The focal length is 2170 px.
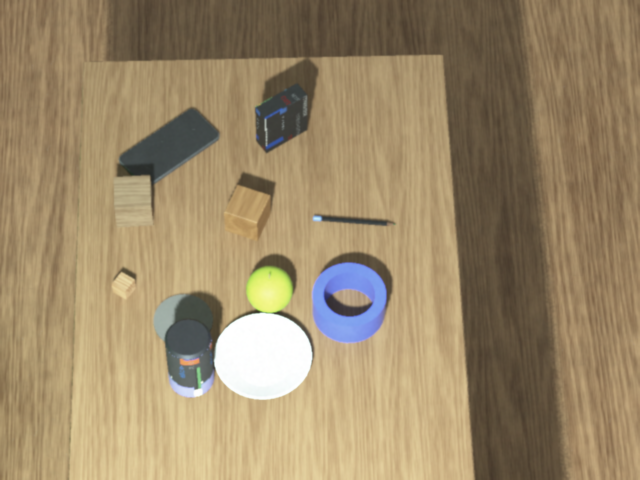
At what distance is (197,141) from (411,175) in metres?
0.337

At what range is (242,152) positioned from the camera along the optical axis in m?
3.365

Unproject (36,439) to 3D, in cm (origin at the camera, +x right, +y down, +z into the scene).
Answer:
(-49.7, 35.0, 379.9)

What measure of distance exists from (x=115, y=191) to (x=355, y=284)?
0.388 meters

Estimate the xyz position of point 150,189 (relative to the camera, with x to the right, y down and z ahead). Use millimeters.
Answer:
(-255, -76, 3262)

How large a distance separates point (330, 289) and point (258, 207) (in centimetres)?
16.6

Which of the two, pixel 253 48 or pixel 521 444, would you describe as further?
pixel 253 48

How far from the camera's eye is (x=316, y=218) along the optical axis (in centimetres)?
329.3

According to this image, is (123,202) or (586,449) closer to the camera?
(123,202)

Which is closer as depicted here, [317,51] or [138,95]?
[138,95]

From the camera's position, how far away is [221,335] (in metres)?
3.167

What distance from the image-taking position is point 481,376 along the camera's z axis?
3.870 m

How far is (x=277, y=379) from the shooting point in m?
3.150

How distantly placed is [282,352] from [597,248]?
1.024m

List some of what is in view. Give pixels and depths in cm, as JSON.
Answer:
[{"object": "can", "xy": [189, 357], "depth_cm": 303.7}, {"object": "box", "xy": [281, 118], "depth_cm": 331.2}]

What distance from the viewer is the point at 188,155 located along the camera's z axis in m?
3.352

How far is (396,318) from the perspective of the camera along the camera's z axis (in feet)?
10.531

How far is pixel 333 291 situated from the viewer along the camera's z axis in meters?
3.228
